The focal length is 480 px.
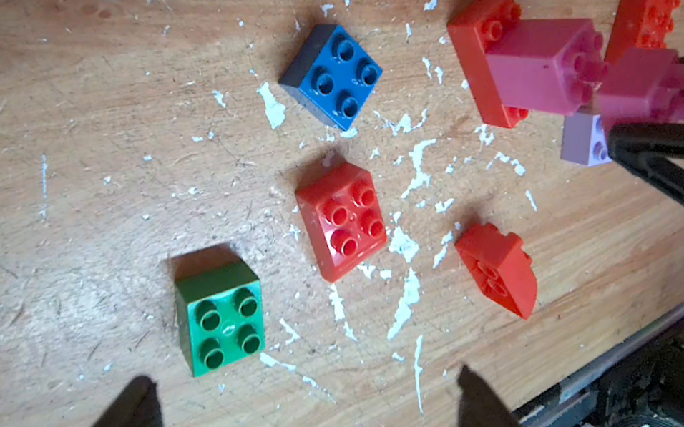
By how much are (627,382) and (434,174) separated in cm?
31.4

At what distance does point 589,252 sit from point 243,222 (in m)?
0.290

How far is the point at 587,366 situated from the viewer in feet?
1.448

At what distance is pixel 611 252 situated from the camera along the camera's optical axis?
41.2cm

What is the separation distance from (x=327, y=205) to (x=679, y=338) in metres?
0.450

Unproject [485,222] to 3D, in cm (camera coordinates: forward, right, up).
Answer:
(31.2, 8.7, -0.3)

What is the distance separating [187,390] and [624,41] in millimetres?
337

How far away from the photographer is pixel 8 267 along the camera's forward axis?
0.545 feet

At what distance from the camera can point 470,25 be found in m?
0.240

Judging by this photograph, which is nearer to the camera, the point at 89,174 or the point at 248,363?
the point at 89,174

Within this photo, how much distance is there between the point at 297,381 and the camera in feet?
0.849

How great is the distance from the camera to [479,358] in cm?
34.4

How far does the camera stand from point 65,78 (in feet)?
0.516

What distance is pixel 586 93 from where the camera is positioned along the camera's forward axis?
0.235m

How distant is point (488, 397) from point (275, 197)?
0.469 feet

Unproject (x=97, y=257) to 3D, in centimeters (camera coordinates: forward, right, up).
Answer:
(18.3, -9.4, -1.5)

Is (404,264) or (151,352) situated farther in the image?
(404,264)

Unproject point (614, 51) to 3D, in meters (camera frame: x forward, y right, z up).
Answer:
(0.337, 0.187, 0.107)

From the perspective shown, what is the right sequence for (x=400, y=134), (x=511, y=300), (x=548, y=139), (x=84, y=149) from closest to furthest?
(x=84, y=149)
(x=400, y=134)
(x=511, y=300)
(x=548, y=139)

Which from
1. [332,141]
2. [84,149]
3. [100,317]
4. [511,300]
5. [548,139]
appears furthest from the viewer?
[548,139]

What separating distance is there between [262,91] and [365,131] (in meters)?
0.061

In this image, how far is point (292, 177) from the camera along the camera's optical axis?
0.731ft

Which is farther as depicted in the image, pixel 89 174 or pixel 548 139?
pixel 548 139
